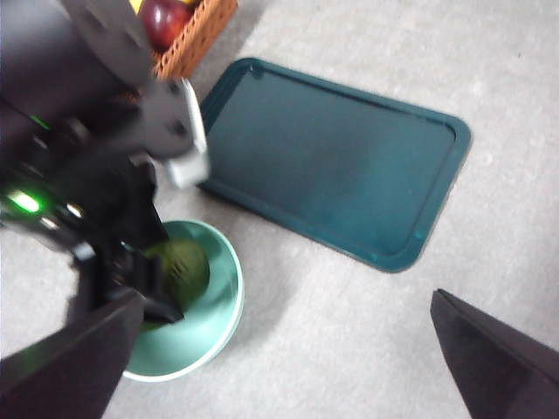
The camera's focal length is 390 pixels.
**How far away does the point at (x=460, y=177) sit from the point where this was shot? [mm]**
348 mm

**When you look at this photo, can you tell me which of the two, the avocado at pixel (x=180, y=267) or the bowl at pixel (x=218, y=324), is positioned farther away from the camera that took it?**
the bowl

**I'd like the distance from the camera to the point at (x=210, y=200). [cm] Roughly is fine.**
39 cm

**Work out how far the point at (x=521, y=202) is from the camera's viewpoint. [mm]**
329 mm

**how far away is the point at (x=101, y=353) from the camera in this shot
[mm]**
100 mm

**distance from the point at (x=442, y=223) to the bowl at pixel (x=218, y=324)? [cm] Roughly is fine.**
21 cm

